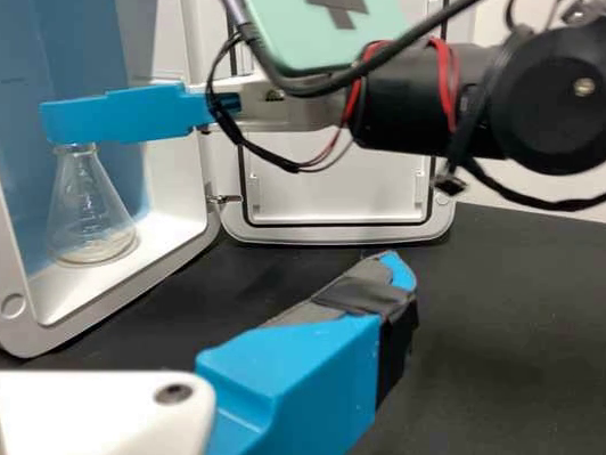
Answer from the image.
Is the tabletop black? Yes, the tabletop is black.
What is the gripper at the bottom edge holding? The gripper at the bottom edge isn't holding anything.
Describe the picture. A robot arm with a blue gripper reaches to the top of a clear conical flask inside an open white box-like appliance, while another blue gripper shows in the foreground above a black table.
Looking at this photo, what's the depth of the flask located at x=90, y=208 in cm? No need to be exact. 50
